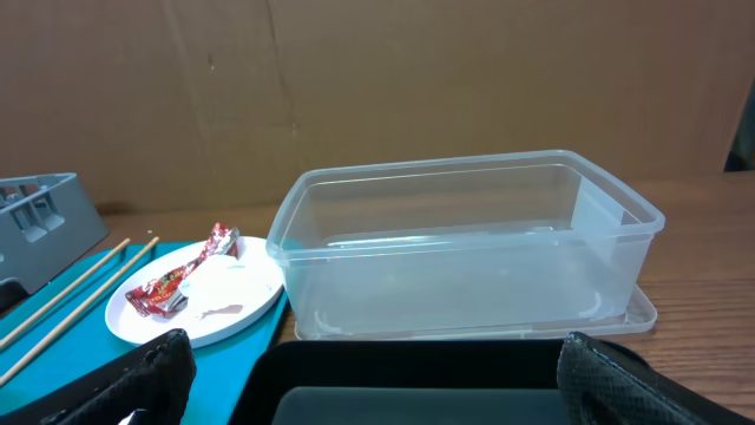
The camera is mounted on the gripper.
> In the direction the gripper is pointing, how far off is the teal tray located at (87, 346)? Tell me briefly.
I'd say 20.7 centimeters.
> How far to the left or right of where the gripper is pointing is the teal tray located at (87, 346)? Tell me briefly.
28.0 centimeters left or so.
